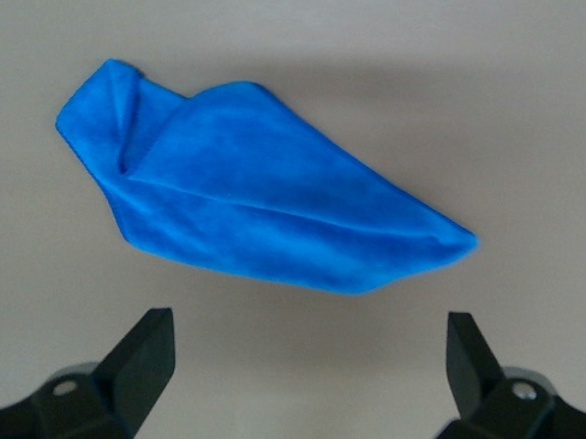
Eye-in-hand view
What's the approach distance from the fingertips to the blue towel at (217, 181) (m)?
approx. 0.229 m
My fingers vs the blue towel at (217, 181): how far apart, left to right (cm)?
9.4 cm left
